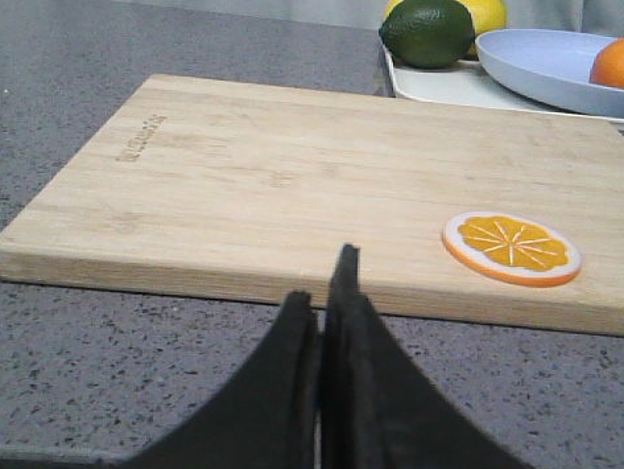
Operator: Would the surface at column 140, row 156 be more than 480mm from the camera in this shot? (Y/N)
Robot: N
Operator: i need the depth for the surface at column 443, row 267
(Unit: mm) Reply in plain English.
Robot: The surface at column 443, row 267 has a depth from the camera of 264mm.
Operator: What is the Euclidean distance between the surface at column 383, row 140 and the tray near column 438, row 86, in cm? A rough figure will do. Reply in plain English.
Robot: The surface at column 383, row 140 and the tray near column 438, row 86 sit about 20cm from each other.
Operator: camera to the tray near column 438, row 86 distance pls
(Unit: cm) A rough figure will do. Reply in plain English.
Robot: The camera sees the tray near column 438, row 86 at a depth of 55cm.
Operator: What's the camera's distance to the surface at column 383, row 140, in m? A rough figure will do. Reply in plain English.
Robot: The depth of the surface at column 383, row 140 is 0.38m.
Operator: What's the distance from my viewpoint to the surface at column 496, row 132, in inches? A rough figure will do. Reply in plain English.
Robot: Looking through the camera, the surface at column 496, row 132 is about 16in away.
